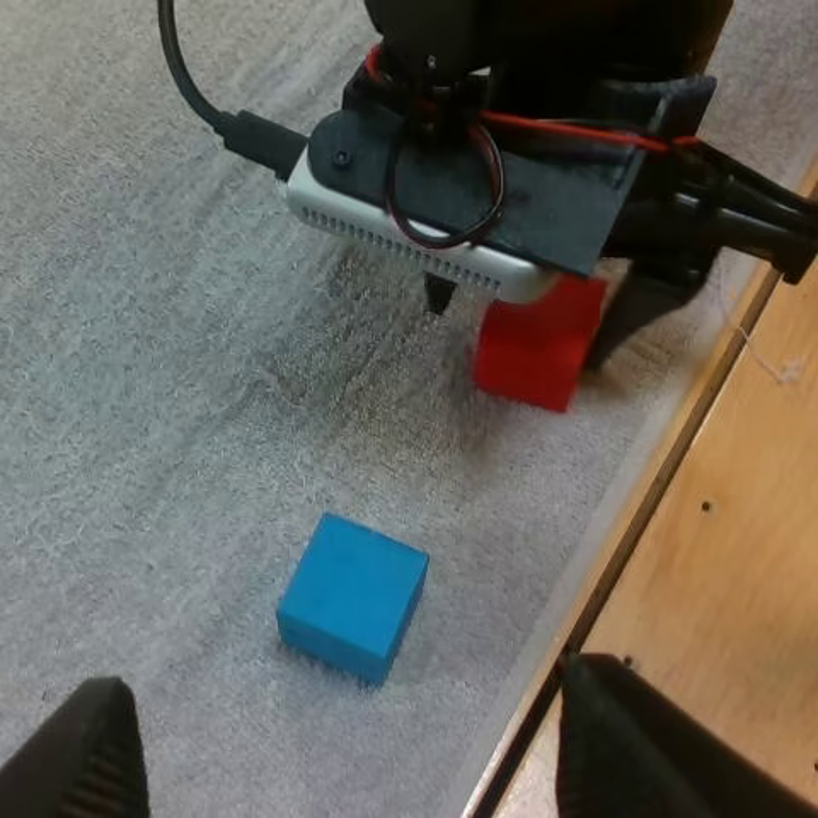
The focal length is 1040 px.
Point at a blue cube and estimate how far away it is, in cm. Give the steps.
Location: (346, 609)
Edges: (324, 659), (380, 533)
Span in the image = √((380 - 324)² + (659 - 533)²) = 138 px
True span ≈ 4.9 cm
Distance = focal length × true span / span in the image = 1040 × 4.9 / 138 = 36.9 cm
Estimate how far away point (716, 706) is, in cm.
36.3
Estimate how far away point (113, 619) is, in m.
0.388
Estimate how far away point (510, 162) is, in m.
0.281
